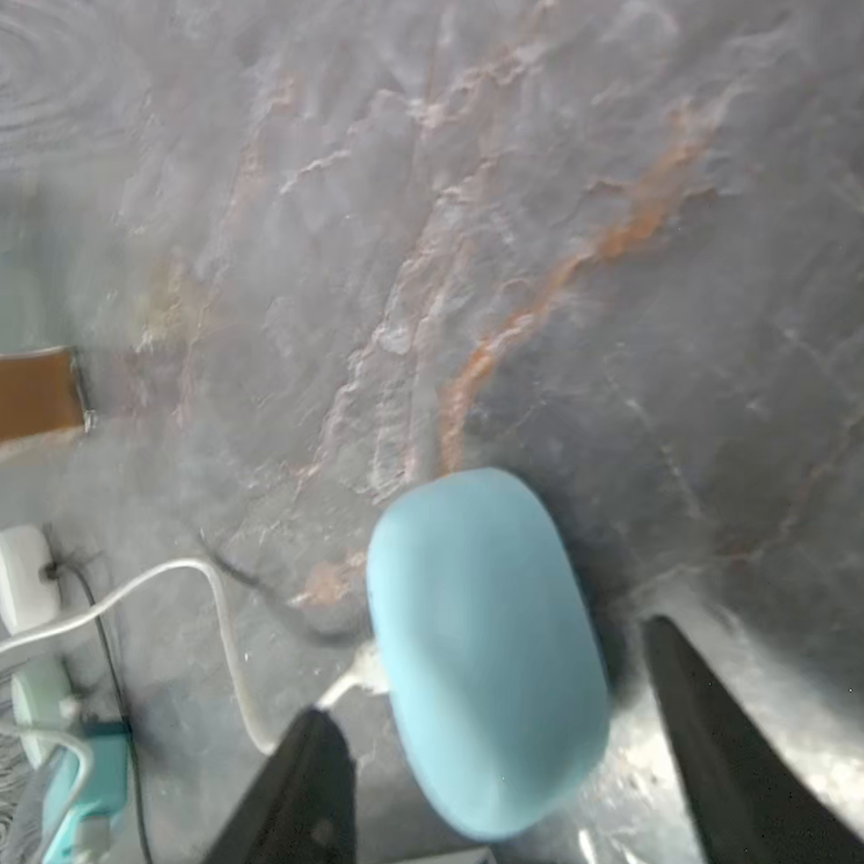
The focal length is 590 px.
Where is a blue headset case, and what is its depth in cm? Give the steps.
Pixel: (489, 650)
Edge pixels: (380, 692), (590, 616)
Apparent size = sqrt((590 - 380)^2 + (692 - 616)^2) = 223 px
Physical size: about 4.3 cm
Depth = focal length * physical size / apparent size = 590 * 4.3 / 223 = 11.4 cm
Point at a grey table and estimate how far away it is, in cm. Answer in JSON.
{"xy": [861, 210], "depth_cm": 10.0}
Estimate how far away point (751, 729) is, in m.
0.077
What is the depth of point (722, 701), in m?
0.083
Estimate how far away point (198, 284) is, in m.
0.242
